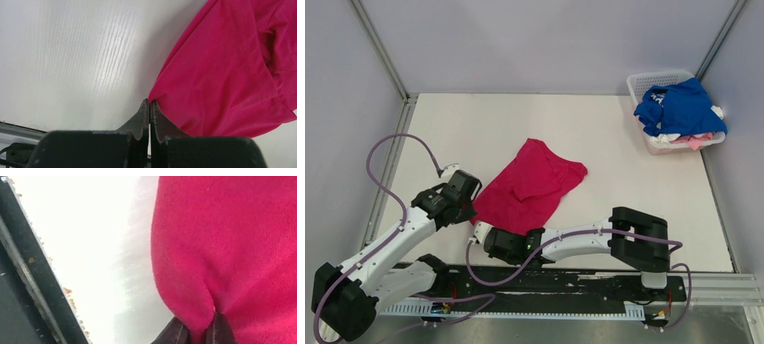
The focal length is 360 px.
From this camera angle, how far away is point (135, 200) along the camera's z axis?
14.2cm

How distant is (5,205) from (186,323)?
80 millimetres

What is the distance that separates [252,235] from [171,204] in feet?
0.11

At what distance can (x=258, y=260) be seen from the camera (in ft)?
0.42

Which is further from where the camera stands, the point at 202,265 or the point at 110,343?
the point at 110,343

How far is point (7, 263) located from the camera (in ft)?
0.48

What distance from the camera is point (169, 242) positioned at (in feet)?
0.43

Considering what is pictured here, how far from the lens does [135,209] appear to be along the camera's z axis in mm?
143

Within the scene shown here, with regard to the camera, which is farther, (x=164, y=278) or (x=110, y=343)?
(x=110, y=343)

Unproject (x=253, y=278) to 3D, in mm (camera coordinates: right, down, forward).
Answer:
(40, 7, 131)

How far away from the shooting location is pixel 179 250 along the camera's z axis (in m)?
0.13

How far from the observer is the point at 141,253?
146 mm

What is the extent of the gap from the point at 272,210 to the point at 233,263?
0.03 m

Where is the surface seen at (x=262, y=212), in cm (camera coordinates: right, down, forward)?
(4.2, -1.8, 12.7)

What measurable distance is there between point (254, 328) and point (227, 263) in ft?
0.09

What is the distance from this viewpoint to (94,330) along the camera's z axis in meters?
0.15

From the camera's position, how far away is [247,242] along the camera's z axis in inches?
5.10

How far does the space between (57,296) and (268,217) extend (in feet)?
0.29

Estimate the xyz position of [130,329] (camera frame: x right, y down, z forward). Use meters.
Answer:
(-0.007, 0.030, 0.153)

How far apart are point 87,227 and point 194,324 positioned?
0.06 metres
